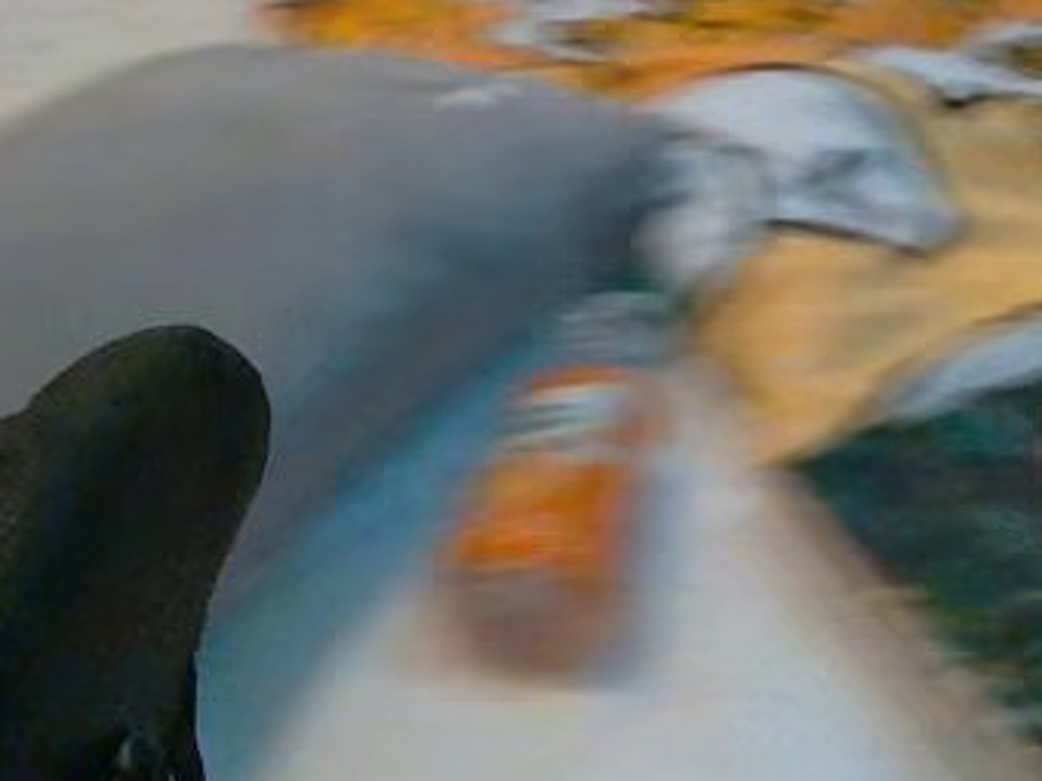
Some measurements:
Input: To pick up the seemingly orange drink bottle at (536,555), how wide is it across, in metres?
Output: 0.047 metres.
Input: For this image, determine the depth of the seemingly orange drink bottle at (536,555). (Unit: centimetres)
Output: 37.2 centimetres.
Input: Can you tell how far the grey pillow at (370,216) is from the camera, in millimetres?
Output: 419 millimetres.
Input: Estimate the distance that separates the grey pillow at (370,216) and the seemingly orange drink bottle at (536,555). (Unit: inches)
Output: 5.0 inches.
